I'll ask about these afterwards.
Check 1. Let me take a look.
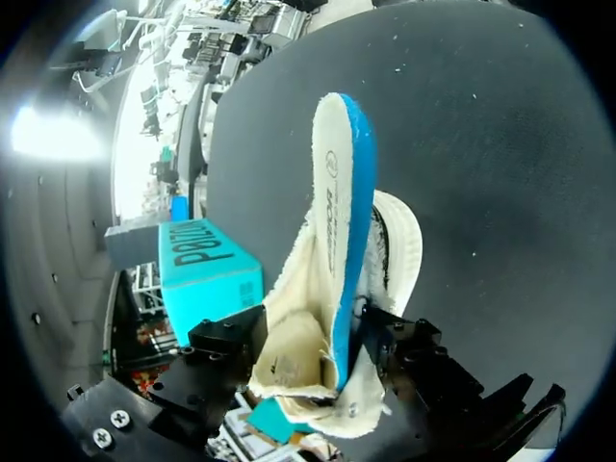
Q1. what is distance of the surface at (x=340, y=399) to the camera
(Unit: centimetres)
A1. It's roughly 9.4 cm from the lens.

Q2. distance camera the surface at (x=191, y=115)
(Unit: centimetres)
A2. The surface at (x=191, y=115) sits about 100.2 cm away.

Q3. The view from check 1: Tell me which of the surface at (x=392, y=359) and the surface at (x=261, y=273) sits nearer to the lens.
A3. The surface at (x=392, y=359).

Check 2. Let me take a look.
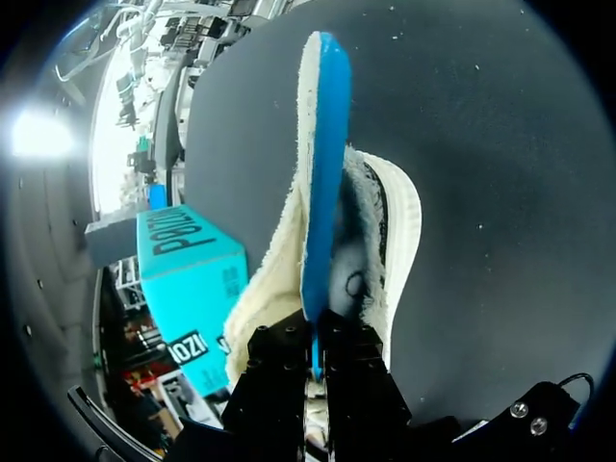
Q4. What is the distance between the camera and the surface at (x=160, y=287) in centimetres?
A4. I'd estimate 18.4 cm.

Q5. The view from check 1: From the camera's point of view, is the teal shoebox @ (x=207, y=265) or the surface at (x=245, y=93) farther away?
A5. The surface at (x=245, y=93), by depth.

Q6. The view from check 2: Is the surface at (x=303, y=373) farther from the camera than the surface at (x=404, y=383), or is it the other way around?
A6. The surface at (x=404, y=383).

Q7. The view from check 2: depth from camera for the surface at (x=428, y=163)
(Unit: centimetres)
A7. The surface at (x=428, y=163) sits about 10.7 cm away.

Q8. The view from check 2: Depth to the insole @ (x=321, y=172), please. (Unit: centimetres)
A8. 7.8 cm or so.

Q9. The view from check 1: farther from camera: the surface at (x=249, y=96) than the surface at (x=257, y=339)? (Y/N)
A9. Y

